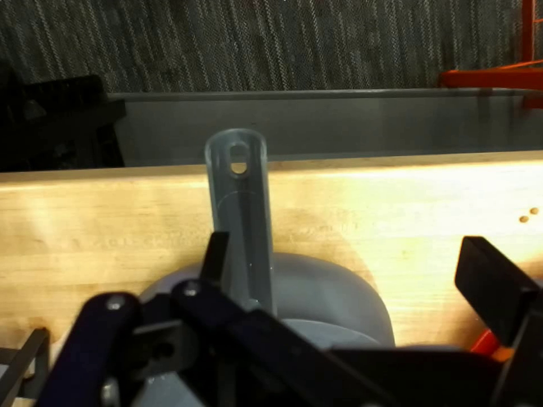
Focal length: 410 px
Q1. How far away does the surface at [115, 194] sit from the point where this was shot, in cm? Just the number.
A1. 29.1

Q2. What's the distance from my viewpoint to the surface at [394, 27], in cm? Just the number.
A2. 119.3

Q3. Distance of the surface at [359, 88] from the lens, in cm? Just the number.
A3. 124.4

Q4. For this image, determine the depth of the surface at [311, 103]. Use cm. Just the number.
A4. 122.9

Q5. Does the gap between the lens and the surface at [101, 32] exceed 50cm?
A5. yes

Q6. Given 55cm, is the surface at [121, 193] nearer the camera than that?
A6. yes

